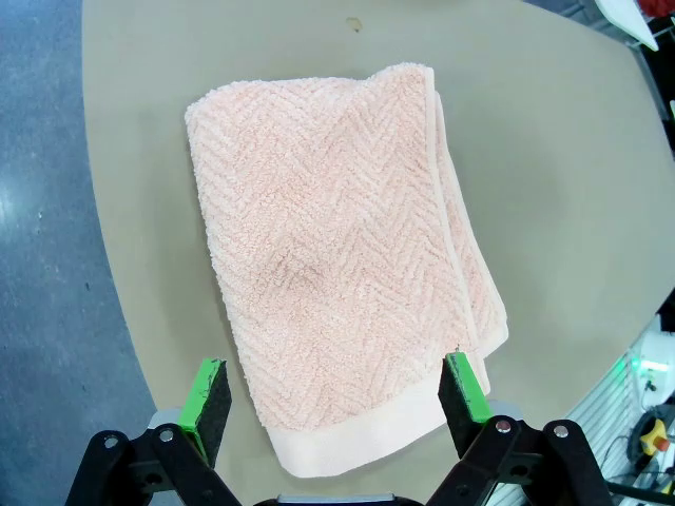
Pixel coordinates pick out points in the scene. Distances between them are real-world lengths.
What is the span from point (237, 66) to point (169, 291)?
19.3cm

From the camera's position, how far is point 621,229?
50.4 centimetres

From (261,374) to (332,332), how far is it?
57 millimetres

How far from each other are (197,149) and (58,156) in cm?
88.9

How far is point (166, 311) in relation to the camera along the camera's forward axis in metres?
0.252

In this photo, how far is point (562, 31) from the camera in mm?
525

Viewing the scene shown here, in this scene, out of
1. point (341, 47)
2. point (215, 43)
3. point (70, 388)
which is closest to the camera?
point (215, 43)

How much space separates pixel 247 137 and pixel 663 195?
0.893 meters

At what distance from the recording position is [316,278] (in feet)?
0.825

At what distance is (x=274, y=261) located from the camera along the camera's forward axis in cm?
23.8

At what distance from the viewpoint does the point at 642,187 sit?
57.1 centimetres

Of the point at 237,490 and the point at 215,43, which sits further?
the point at 215,43

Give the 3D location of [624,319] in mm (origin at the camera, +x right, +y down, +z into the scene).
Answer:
(462, 98, 485)

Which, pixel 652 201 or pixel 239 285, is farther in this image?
pixel 652 201

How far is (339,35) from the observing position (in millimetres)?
331

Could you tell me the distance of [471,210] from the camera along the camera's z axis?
368 mm

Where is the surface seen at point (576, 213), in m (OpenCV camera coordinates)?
(0.326, -0.062, 0.448)

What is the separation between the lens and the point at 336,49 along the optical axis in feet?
1.078

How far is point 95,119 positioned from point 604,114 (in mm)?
749

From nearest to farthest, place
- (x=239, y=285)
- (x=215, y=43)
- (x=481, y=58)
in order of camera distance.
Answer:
(x=239, y=285) → (x=215, y=43) → (x=481, y=58)

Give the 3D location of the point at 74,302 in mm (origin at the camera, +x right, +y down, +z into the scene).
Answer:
(-666, 109, 807)

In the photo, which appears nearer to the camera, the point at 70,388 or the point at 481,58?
the point at 481,58

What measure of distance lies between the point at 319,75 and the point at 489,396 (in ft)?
1.166
